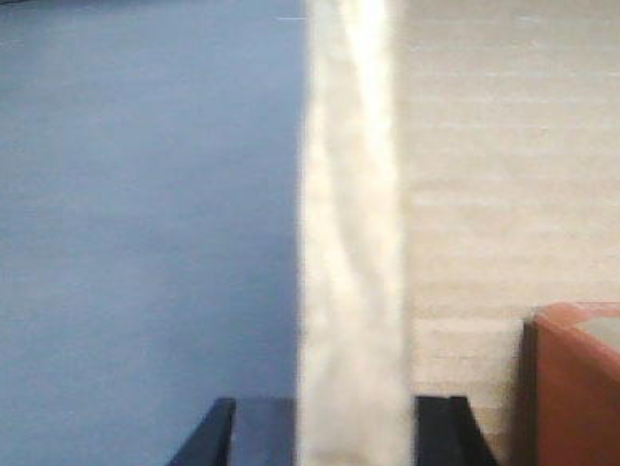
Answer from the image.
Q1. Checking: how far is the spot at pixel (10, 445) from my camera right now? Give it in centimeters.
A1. 46.9

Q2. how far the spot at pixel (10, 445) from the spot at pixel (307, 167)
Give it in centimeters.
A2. 44.3

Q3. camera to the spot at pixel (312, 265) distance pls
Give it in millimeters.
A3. 81

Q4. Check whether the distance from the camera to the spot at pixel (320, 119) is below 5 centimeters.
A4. no

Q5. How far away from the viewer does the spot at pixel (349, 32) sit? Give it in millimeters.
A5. 79

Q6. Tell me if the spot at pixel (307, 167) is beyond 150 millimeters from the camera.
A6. no

